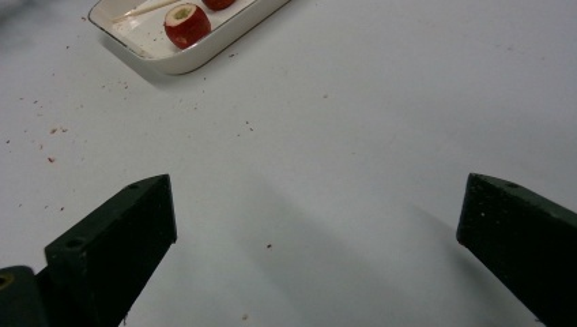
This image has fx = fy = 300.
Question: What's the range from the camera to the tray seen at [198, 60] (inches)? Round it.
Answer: Approx. 8 in.

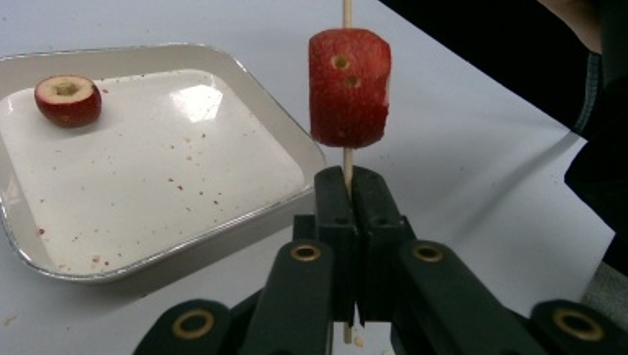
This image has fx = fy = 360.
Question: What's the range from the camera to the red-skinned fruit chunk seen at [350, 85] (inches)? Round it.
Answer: Approx. 3 in.

